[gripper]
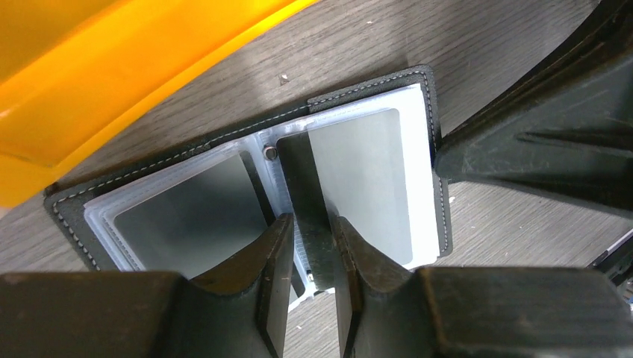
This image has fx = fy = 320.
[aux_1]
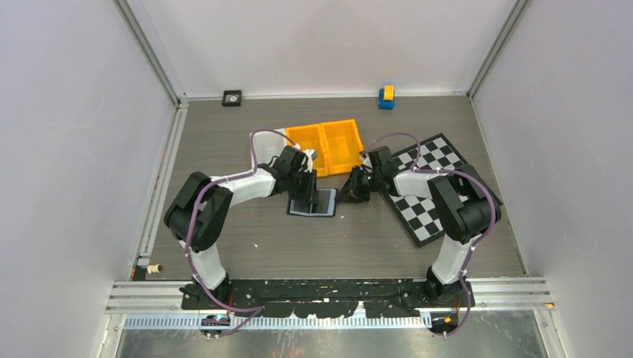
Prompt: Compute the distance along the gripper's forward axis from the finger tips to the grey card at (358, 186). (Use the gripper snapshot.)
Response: 1.1 centimeters

